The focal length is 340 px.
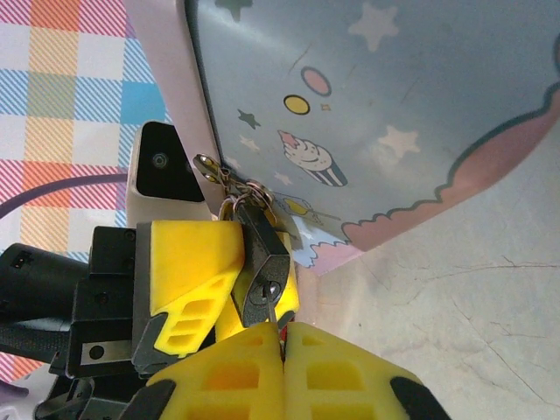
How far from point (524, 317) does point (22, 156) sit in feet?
2.65

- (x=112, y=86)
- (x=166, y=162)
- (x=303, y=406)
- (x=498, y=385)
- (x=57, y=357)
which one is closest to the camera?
(x=303, y=406)

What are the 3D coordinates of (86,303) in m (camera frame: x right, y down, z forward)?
(-0.086, 0.042, 0.154)

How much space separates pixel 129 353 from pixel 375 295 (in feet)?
0.61

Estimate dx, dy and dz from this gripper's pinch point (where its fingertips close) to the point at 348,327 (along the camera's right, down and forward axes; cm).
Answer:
(6.7, 7.4, 22.9)

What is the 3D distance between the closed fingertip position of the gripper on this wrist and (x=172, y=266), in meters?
0.05

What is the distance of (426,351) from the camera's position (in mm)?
201

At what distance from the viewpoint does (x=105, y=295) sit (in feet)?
0.52

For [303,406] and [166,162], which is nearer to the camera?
[303,406]

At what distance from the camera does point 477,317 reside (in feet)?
0.54

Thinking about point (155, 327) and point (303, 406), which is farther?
point (155, 327)

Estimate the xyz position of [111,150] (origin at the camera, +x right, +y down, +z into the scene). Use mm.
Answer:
(-330, -121, 687)

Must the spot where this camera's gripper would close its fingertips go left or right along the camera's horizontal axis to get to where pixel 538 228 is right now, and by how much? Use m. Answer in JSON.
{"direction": "right", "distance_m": 0.102}

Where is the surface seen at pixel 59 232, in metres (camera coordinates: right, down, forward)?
(-0.427, 0.042, 0.675)

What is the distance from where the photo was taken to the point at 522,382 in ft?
0.45

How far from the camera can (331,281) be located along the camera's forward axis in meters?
0.38

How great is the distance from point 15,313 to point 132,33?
2.174ft

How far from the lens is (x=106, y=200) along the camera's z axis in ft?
2.25

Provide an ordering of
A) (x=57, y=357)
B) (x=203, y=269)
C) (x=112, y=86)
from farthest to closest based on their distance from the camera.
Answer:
(x=112, y=86), (x=57, y=357), (x=203, y=269)

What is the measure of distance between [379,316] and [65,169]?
0.67 meters

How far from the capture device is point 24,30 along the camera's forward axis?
26.00 inches

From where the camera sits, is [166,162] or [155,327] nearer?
[155,327]

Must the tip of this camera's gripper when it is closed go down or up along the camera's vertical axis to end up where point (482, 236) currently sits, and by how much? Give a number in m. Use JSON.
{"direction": "up", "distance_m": 0.023}

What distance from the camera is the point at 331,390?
0.06 metres

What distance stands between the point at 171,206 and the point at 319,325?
28.4cm

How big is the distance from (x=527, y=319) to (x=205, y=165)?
0.14 m

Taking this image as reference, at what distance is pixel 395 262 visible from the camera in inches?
9.53
